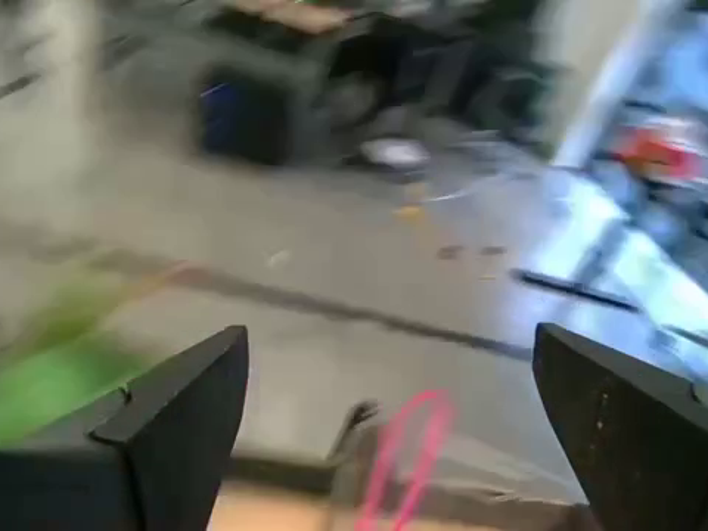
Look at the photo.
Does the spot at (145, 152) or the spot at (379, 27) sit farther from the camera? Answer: Looking at the spot at (145, 152) and the spot at (379, 27), the one further back is the spot at (379, 27).
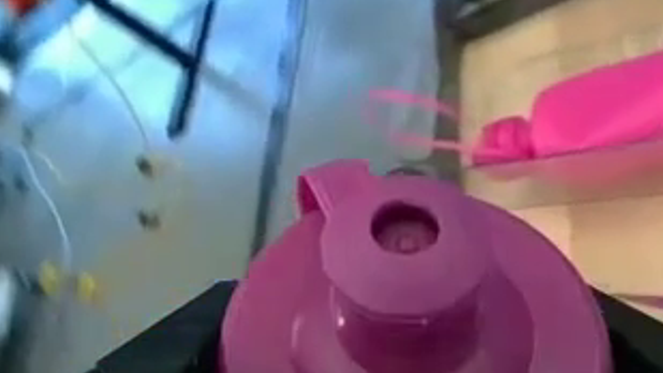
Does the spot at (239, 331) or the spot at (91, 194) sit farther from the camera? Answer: Looking at the spot at (239, 331) and the spot at (91, 194), the one further back is the spot at (91, 194).
